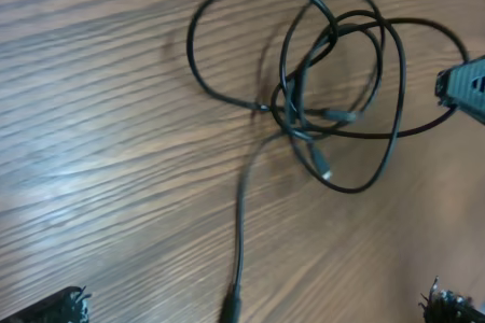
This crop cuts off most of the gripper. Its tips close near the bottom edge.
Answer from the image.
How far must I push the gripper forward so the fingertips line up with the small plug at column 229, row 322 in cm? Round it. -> around 14 centimeters
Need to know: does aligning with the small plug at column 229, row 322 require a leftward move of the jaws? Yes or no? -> yes
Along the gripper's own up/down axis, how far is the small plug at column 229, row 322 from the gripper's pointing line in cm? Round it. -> down 16 centimeters
